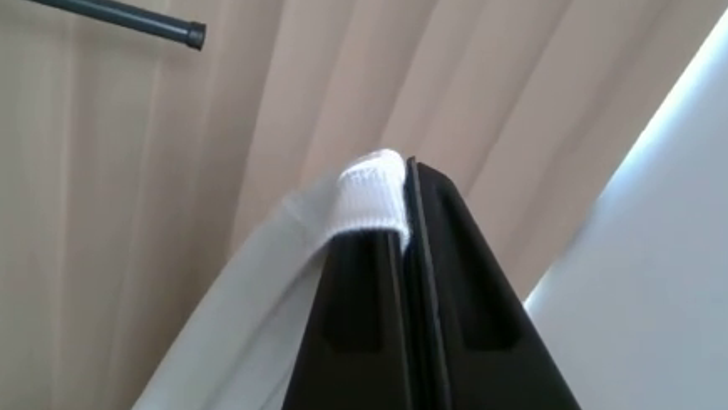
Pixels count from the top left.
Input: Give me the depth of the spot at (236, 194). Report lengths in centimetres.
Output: 80.1 cm.
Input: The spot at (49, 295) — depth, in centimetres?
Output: 93.1 cm.
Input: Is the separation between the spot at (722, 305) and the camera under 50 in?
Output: Yes.
